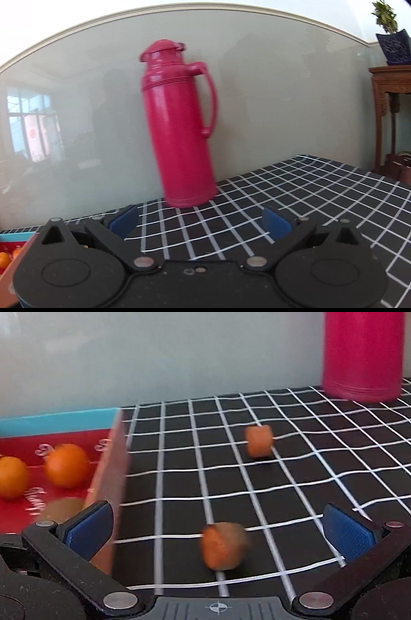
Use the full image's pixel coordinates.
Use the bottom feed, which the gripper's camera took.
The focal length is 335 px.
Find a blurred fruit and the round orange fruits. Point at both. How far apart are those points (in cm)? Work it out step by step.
Blurred fruit: at (224, 545), depth ≈ 19.1 cm
Round orange fruits: at (67, 465), depth ≈ 27.5 cm
Difference across the image ≈ 14.2 cm
Depth difference = 27.5 − 19.1 = 8.4 cm
Distance = √(difference across the image² + depth difference²) = √(14.2² + 8.4²) = 16.5 cm
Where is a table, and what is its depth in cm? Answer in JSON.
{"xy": [375, 473], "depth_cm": 28.7}
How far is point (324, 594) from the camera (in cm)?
6.3
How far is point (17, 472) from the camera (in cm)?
26.1
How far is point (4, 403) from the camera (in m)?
0.495
